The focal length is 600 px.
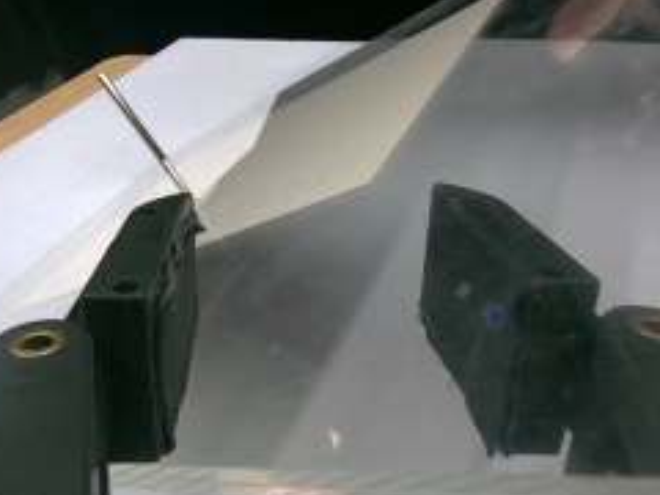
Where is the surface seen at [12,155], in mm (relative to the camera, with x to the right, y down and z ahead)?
(-239, -70, 432)

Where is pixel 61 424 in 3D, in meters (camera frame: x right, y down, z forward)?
(-0.030, 0.020, 0.063)

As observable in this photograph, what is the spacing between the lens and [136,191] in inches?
14.34

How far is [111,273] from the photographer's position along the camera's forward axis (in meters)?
0.091

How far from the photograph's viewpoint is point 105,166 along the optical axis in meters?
0.398

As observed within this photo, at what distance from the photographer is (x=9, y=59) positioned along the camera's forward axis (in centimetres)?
217.8

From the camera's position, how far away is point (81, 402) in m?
0.066

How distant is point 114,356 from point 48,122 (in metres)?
0.504

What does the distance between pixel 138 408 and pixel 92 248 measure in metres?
0.251

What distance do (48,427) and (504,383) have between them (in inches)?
2.21

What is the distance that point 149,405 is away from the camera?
84 mm

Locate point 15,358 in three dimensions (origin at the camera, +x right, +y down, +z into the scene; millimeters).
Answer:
(-41, 15, 74)

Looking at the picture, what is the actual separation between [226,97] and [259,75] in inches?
1.90

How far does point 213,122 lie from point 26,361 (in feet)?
1.262

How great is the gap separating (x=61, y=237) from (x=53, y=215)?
0.029 metres

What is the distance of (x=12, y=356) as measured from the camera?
7.5 centimetres

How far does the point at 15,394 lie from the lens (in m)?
0.067

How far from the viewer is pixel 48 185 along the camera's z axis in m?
0.385
